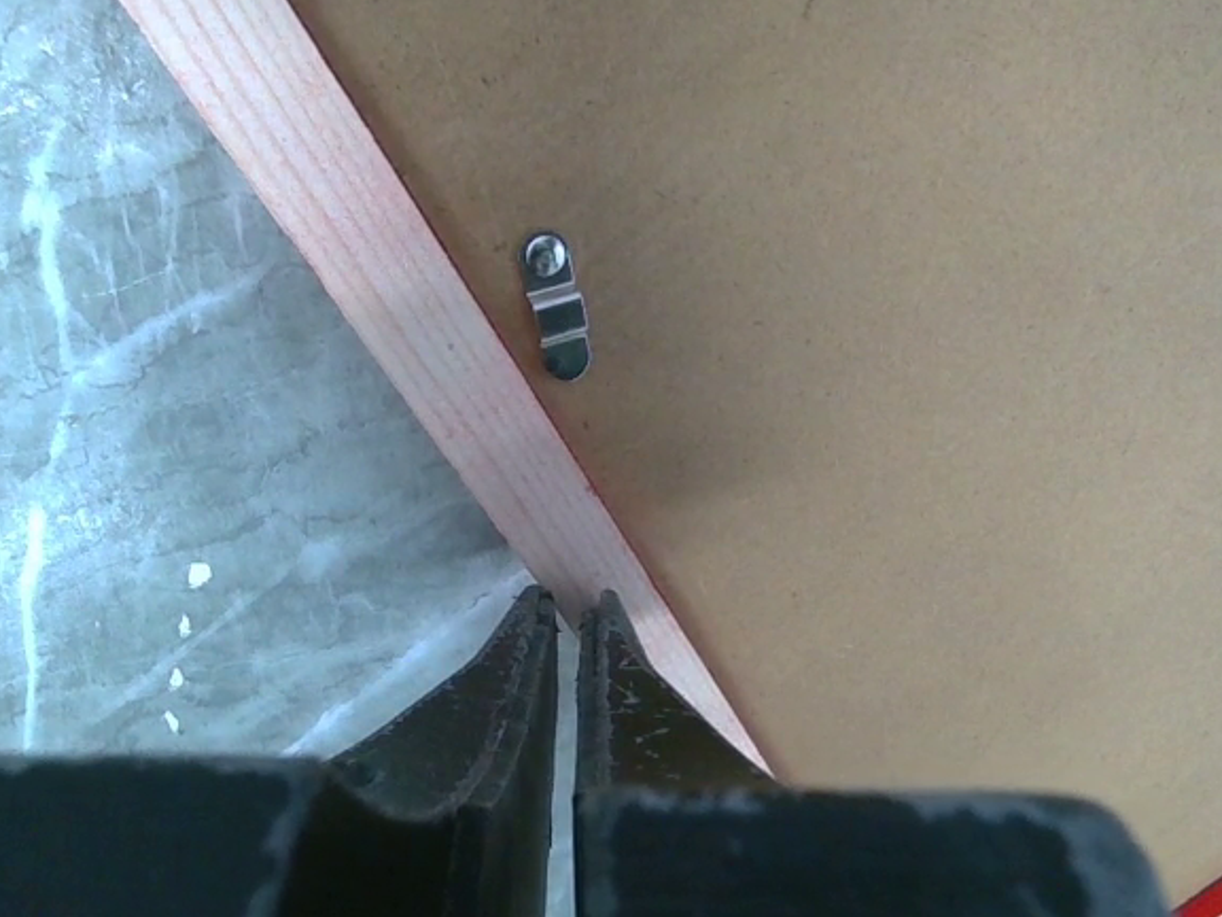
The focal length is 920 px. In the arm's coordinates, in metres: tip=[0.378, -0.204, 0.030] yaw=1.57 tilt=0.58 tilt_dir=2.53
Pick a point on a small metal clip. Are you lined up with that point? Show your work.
Small metal clip: at (550, 279)
Spot straight below the gripper: (557, 577)
Gap right in the picture ~ -0.001 m
Gap up in the picture ~ 0.051 m
Picture right, in the arm's axes = (cos(yaw), sin(yaw)) = (cos(1.57), sin(1.57)) = (0.001, 1.000)
Picture up, in the arm's axes = (-sin(yaw), cos(yaw)) = (-1.000, 0.001)
Move = gap right * picture right + gap up * picture up = -0.001 * (0.001, 1.000) + 0.051 * (-1.000, 0.001) = (-0.051, -0.001) m
Goal = tip + move = (0.378, -0.204) + (-0.051, -0.001) = (0.327, -0.205) m
Length of the move = sqrt((-0.051)**2 + (-0.001)**2) = 0.051 m
Lined up (within 0.02 m)? 0.051 >= 0.02, so no
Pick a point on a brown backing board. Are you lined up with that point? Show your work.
Brown backing board: at (1036, 417)
Spot straight below the gripper: (557, 577)
Gap right in the picture ~ 0.097 m
Gap up in the picture ~ 0.019 m
Picture right, in the arm's axes = (cos(yaw), sin(yaw)) = (cos(1.57), sin(1.57)) = (0.001, 1.000)
Picture up, in the arm's axes = (-sin(yaw), cos(yaw)) = (-1.000, 0.001)
Move = gap right * picture right + gap up * picture up = 0.097 * (0.001, 1.000) + 0.019 * (-1.000, 0.001) = (-0.019, 0.097) m
Goal = tip + move = (0.378, -0.204) + (-0.019, 0.097) = (0.359, -0.107) m
Length of the move = sqrt((-0.019)**2 + 0.097**2) = 0.099 m
Lined up (within 0.02 m)? 0.099 >= 0.02, so no
